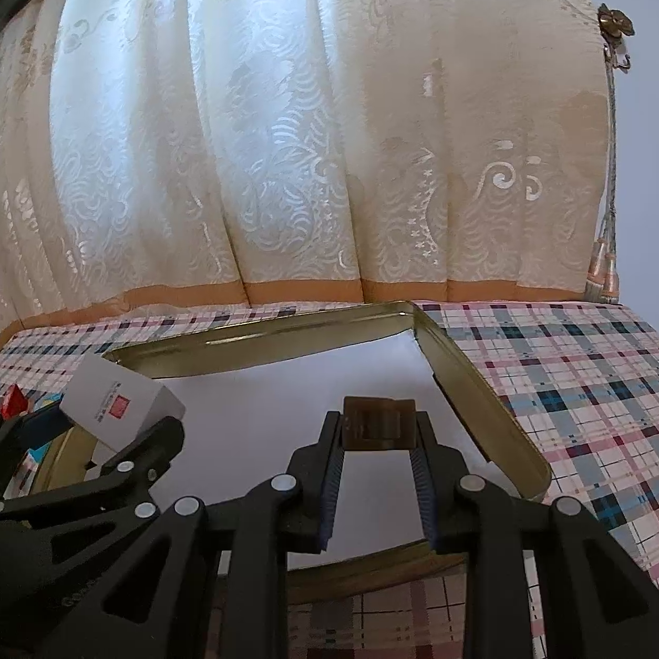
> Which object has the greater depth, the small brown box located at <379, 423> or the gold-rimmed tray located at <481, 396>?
The gold-rimmed tray, I'd say.
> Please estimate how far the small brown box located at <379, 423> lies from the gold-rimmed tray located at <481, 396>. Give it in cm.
roughly 10.2 cm
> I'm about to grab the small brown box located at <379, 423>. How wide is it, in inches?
I'd put it at 1.0 in.
